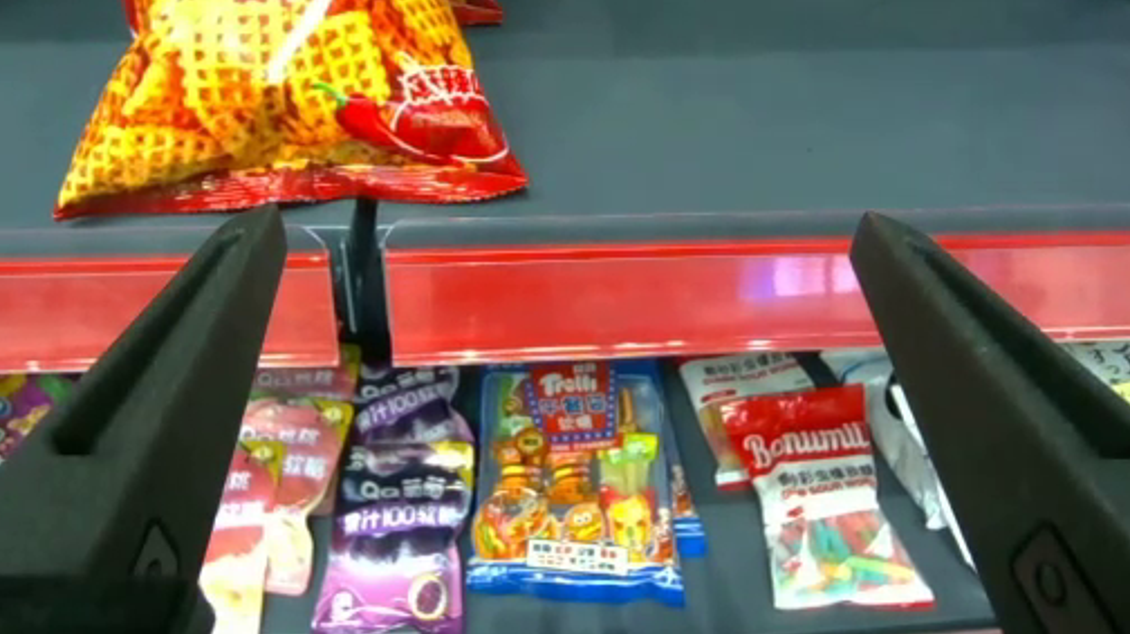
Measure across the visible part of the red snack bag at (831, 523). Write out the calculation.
Physical span ≈ 13.9 cm
Edges: (796, 396), (853, 601)
Apparent span = √((853 - 796)² + (601 - 396)²) = 213 px
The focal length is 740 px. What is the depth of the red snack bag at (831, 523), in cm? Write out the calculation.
Distance from the camera = focal length · physical span / apparent span = 740 · 13.9 / 213 = 48.3 cm
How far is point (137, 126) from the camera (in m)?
0.20
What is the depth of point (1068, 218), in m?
0.22
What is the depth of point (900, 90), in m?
0.28
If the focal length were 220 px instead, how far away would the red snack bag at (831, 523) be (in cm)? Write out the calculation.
Distance from the camera = focal length · physical span / apparent span = 220 · 13.9 / 213 = 14.4 cm
